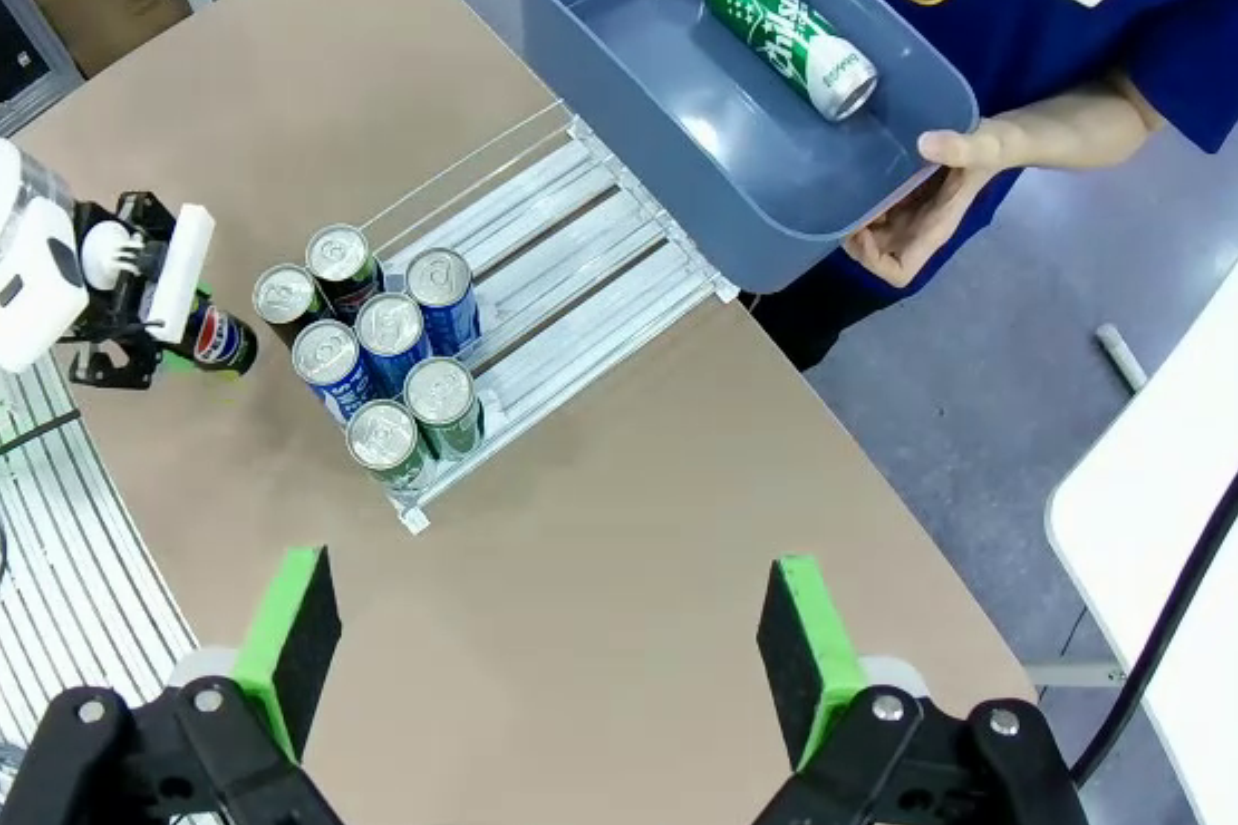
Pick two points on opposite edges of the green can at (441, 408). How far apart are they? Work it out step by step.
Physical size ~ 4.5 cm
Endpoints: (419, 422), (473, 391)
Size in the image = sqrt((473 - 419)**2 + (422 - 391)**2) = 62 px
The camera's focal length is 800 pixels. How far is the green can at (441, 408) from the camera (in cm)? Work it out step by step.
Distance = focal length * physical size / size in the image = 800 * 4.5 / 62 = 58.1 cm
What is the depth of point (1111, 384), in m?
1.66
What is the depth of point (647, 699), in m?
0.63
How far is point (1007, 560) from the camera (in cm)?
155.0
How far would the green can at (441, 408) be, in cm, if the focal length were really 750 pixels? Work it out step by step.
Distance = focal length * physical size / size in the image = 750 * 4.5 / 62 = 54.4 cm
